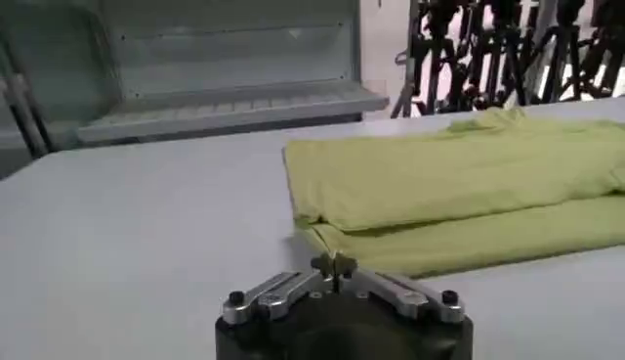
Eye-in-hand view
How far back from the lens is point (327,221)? Maybe 29.2 cm.
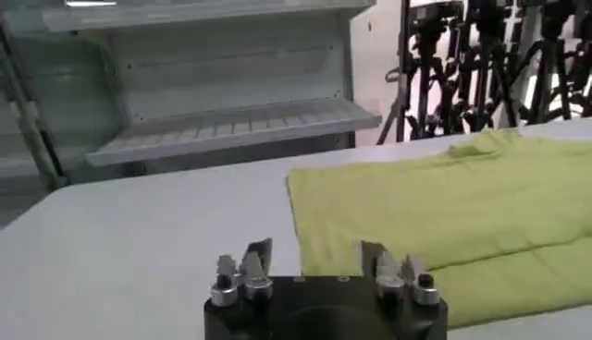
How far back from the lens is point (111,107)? Maybe 109.8 cm.
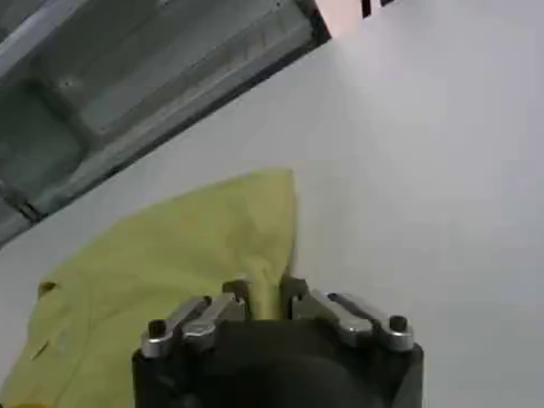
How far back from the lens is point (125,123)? Maybe 123.0 cm.
